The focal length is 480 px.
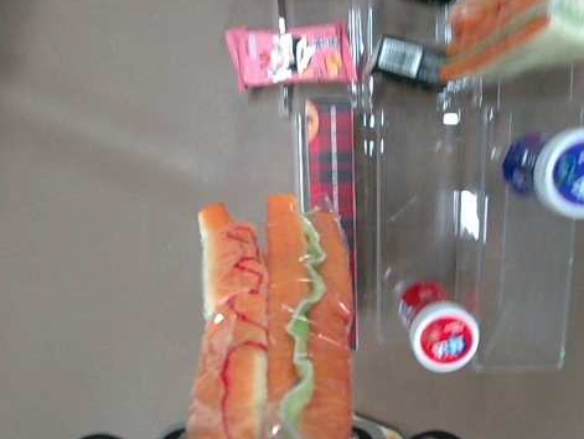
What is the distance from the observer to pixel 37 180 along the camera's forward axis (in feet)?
1.85

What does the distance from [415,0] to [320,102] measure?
114 millimetres

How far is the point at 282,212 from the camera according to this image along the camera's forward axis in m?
0.17

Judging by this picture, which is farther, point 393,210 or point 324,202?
point 393,210

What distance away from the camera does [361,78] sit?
504mm

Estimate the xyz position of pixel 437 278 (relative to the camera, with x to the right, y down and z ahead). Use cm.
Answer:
(16.9, 6.9, 54.7)

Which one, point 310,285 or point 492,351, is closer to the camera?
point 310,285

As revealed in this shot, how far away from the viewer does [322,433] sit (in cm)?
10.2

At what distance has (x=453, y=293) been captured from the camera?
548 millimetres

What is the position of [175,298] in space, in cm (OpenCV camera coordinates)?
(-14.0, 9.5, 58.0)

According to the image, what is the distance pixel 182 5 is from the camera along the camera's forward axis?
0.52 m

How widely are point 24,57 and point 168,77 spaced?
16.1cm

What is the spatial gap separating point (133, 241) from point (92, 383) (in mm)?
199

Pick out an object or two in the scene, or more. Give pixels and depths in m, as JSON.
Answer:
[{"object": "sandwich", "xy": [270, 344], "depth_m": 0.122}]

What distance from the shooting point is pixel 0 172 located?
567 mm

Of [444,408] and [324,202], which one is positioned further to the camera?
[444,408]

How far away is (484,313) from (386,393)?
0.16m

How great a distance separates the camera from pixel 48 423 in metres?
0.62
